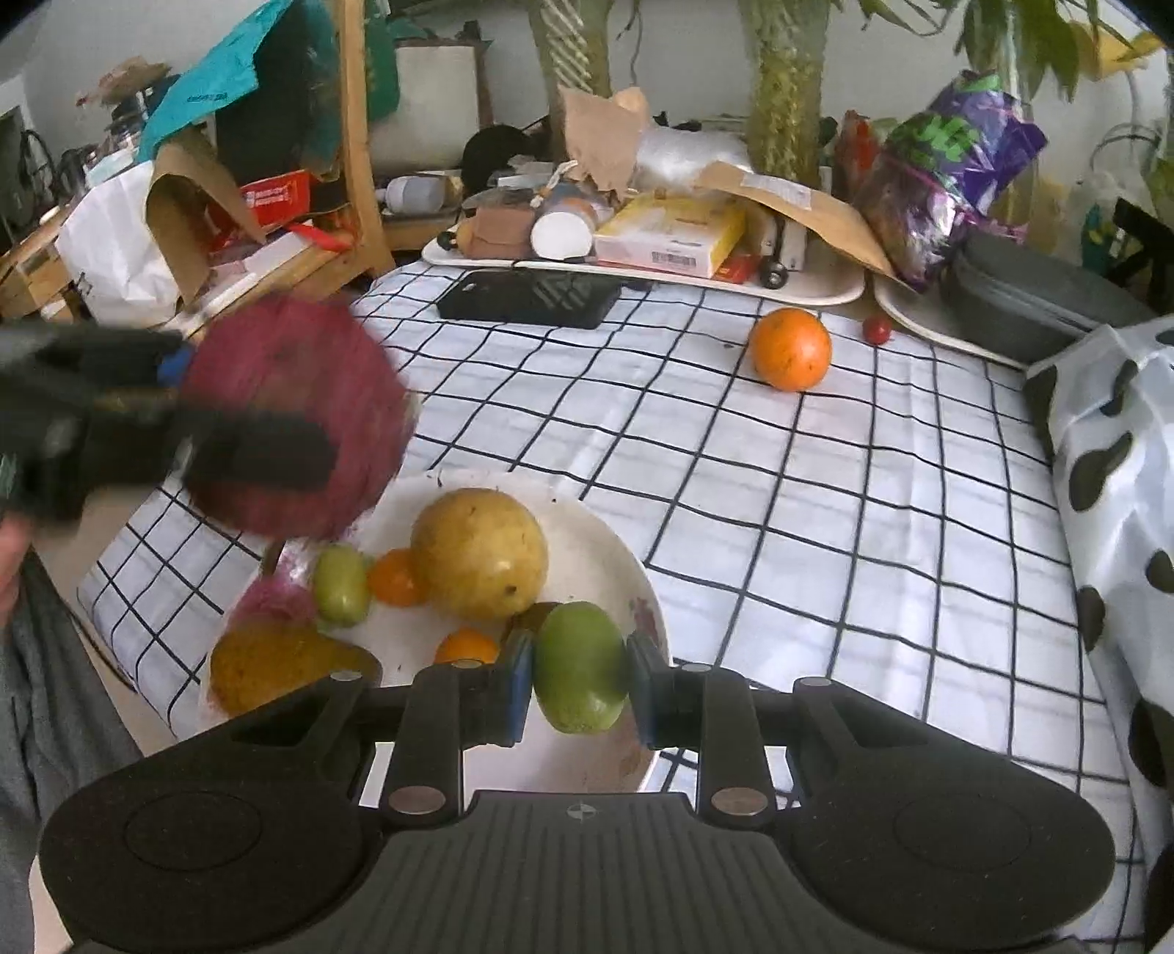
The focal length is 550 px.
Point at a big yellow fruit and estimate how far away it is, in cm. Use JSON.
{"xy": [481, 555], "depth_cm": 20.0}
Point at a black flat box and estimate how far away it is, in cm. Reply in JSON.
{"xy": [533, 298], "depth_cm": 41.9}
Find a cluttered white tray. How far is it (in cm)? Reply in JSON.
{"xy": [822, 290], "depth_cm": 39.2}
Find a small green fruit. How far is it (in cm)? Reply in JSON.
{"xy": [342, 585], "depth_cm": 22.8}
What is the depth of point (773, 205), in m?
0.345
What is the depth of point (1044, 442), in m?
0.264
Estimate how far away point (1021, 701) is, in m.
0.176
